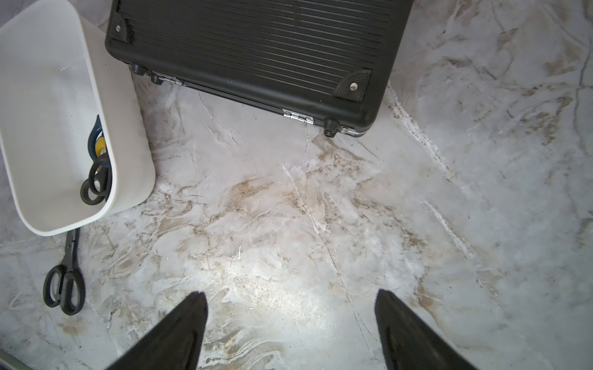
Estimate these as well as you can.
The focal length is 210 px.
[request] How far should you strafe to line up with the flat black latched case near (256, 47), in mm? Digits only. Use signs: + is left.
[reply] 34
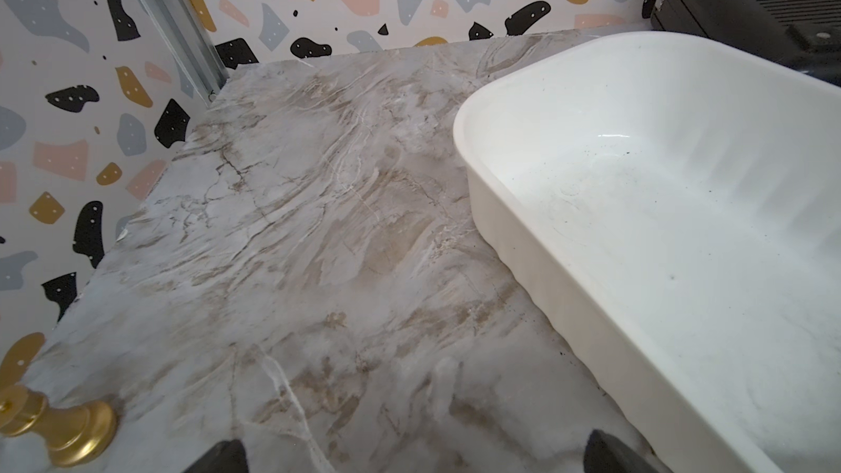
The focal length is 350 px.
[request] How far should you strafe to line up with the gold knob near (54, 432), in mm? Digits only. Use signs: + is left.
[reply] 160
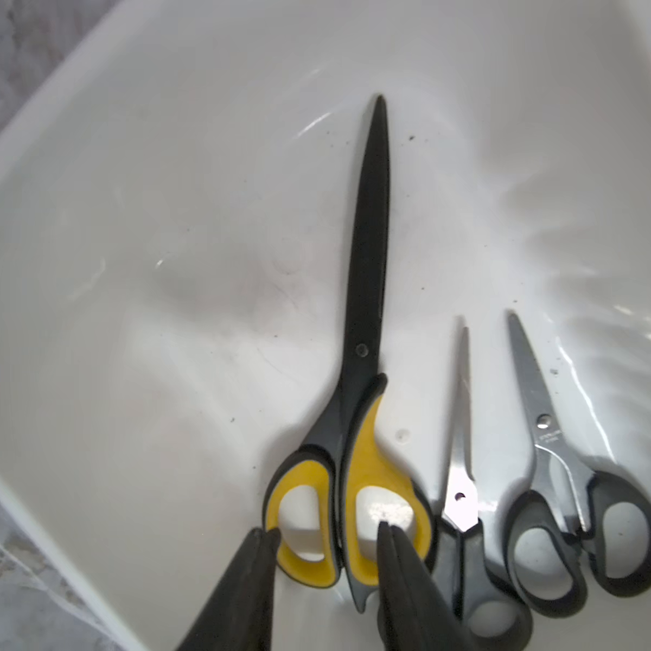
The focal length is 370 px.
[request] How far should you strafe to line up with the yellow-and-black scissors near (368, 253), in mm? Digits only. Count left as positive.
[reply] -13
